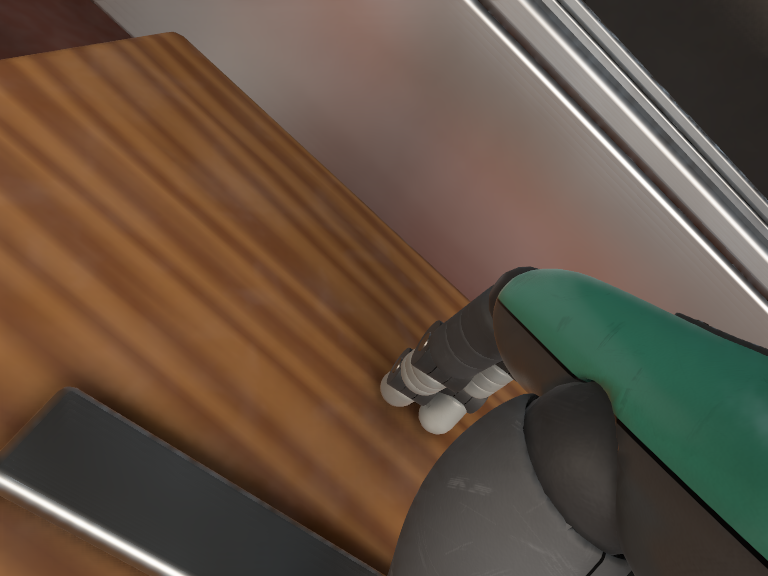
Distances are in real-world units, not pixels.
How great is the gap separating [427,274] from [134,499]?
0.23 metres

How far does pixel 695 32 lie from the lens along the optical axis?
3.29m

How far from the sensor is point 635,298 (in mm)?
114

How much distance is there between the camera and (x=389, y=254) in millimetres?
337

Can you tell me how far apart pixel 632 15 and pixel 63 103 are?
3.95 m

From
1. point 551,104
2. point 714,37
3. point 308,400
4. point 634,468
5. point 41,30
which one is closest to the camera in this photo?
point 634,468

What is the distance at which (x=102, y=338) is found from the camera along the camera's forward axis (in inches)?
7.38

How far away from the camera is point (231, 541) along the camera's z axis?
0.543 feet

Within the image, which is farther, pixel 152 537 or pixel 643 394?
pixel 152 537

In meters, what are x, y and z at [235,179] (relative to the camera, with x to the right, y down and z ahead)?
(-0.082, -0.060, 0.284)

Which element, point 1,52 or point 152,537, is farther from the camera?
point 1,52

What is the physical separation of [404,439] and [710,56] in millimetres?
4044

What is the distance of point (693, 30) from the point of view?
3293 millimetres

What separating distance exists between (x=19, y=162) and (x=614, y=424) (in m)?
0.23

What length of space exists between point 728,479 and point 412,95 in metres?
0.56

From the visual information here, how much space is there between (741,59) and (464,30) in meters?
3.73

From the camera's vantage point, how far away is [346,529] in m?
0.20

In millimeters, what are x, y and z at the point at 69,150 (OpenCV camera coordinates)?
(-137, -60, 226)

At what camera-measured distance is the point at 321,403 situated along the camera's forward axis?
233mm

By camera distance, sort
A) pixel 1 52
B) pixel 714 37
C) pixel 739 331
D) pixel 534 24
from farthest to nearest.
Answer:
pixel 714 37
pixel 1 52
pixel 739 331
pixel 534 24

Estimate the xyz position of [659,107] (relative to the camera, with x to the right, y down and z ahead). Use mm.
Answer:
(694, -455, 1302)

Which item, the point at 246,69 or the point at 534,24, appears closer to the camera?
the point at 534,24

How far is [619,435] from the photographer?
3.29 inches
